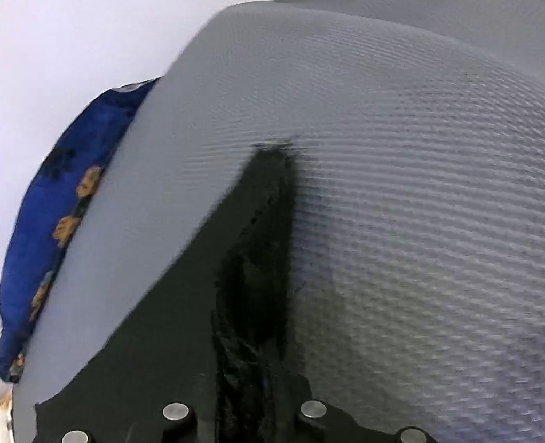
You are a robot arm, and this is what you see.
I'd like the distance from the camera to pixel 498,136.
Around 0.13 meters.
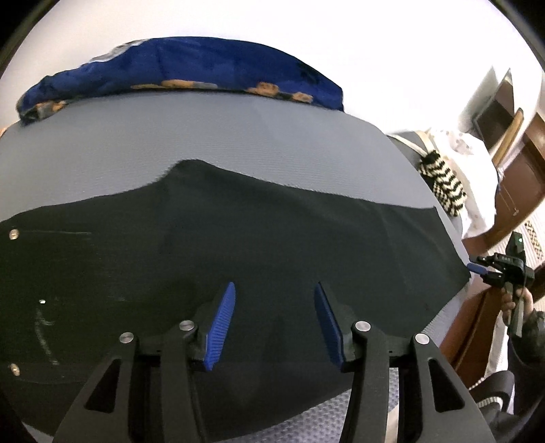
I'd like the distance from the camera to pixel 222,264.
Around 0.16 meters.
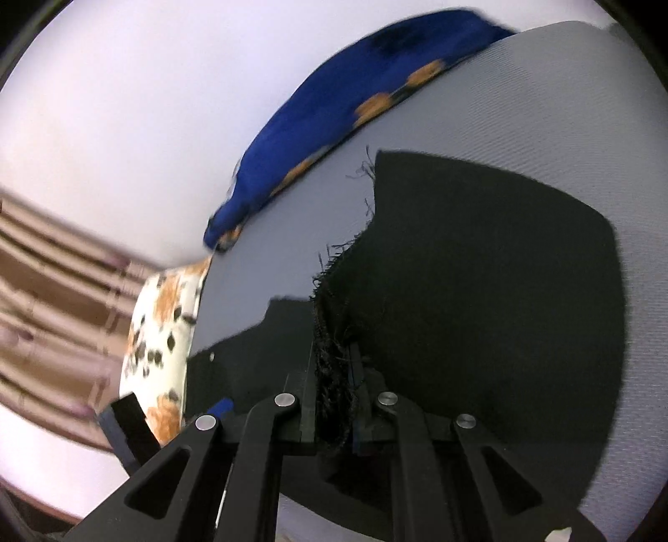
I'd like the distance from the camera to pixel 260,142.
Around 0.43 meters.
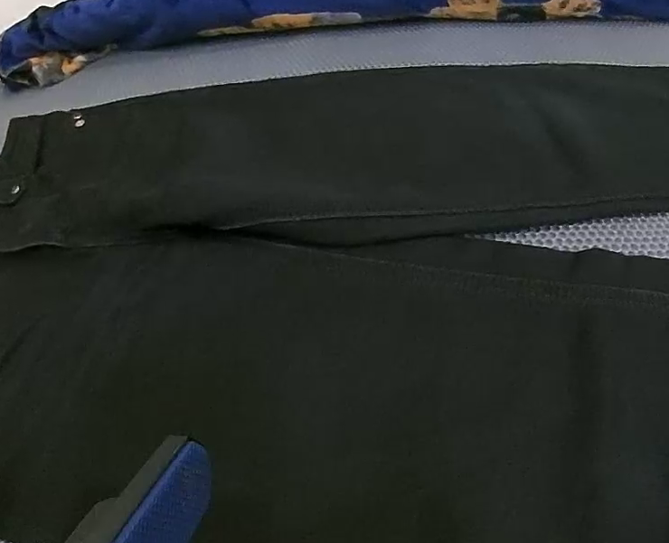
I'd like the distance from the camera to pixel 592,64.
Around 0.42 meters.
